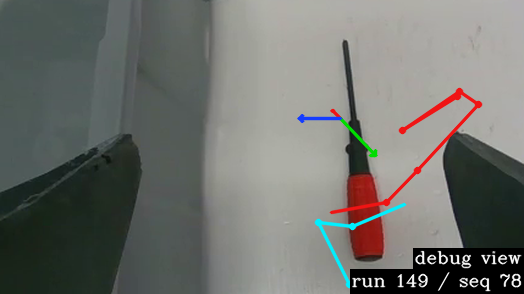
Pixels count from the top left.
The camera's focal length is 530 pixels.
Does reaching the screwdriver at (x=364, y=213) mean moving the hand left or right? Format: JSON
{"result": "right"}
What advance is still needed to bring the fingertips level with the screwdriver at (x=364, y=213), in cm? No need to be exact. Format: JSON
{"result_cm": 7}
